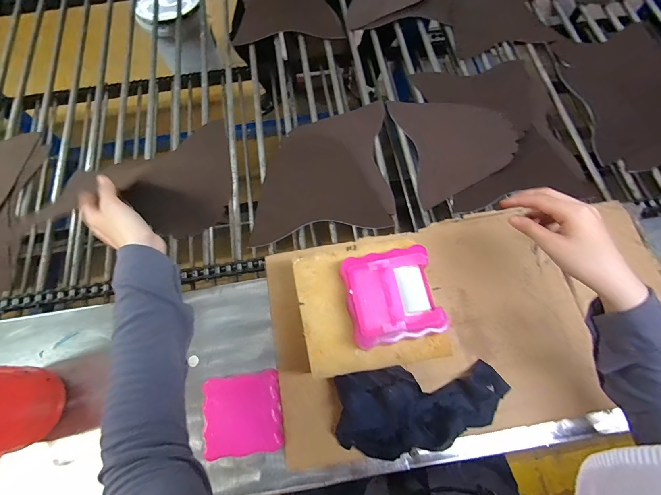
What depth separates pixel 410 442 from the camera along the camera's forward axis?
0.43 meters

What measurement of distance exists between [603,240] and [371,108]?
438 mm

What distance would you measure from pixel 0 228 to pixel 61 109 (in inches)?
11.33

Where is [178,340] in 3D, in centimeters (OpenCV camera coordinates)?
(-17.9, 11.0, 37.5)

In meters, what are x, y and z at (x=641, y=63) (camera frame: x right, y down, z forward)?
(0.691, -0.410, 0.707)

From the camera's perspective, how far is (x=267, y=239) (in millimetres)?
810

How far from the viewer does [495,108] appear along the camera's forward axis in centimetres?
63.7

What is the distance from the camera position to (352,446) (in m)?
0.44

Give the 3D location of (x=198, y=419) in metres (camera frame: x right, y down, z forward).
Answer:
(-0.203, 0.264, 0.486)

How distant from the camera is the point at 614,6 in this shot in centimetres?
73.4

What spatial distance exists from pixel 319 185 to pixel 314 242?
0.17 meters

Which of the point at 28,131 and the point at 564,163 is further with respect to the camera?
the point at 28,131

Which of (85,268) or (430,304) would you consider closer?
(430,304)

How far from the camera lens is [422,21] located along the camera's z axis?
724mm

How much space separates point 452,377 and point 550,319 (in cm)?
17.7

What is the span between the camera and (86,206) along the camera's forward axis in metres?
0.42

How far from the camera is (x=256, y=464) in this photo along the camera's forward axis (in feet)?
1.45

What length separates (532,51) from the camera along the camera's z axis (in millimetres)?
696

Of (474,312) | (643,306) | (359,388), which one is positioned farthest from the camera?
(474,312)

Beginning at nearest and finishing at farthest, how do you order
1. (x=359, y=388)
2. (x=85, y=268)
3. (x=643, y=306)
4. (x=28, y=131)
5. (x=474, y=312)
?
(x=643, y=306), (x=359, y=388), (x=474, y=312), (x=85, y=268), (x=28, y=131)

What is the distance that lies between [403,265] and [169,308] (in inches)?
11.10

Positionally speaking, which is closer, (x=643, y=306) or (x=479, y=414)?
(x=643, y=306)

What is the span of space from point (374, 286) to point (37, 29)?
1011mm
